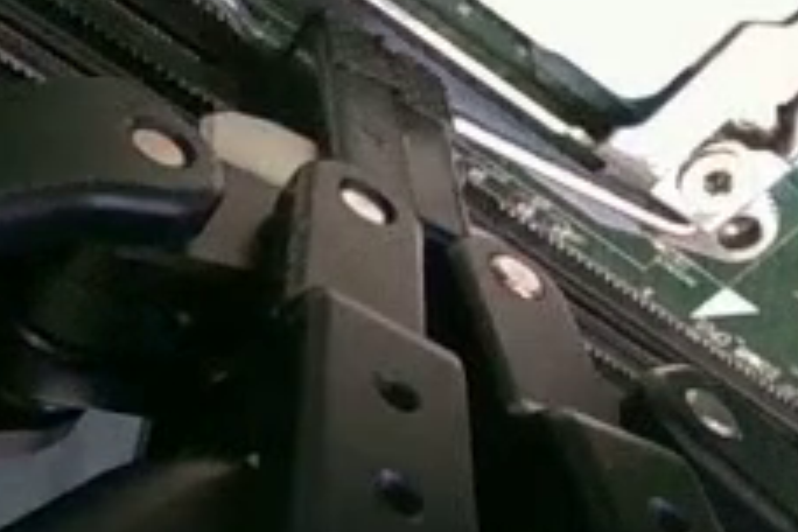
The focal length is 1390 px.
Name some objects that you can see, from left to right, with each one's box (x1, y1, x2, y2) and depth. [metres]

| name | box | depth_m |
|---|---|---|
| silver screw | [130, 126, 192, 172] | 0.117 |
| silver screw | [679, 147, 746, 210] | 0.168 |

